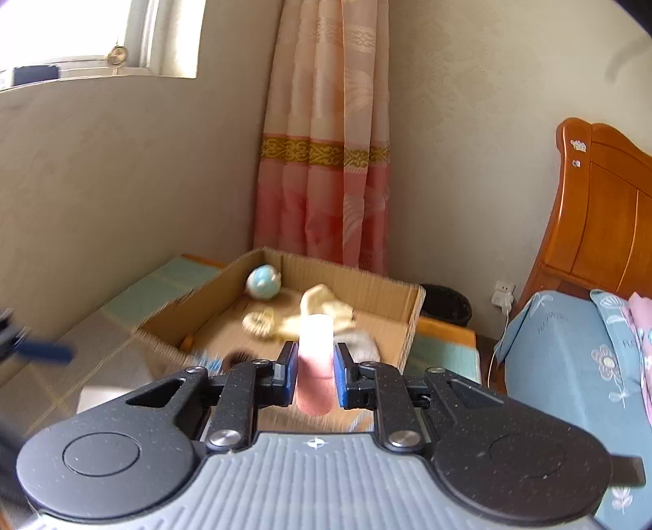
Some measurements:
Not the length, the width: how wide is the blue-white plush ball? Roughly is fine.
52mm.
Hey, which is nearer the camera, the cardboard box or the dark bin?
The cardboard box.
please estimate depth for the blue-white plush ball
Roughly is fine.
419mm.
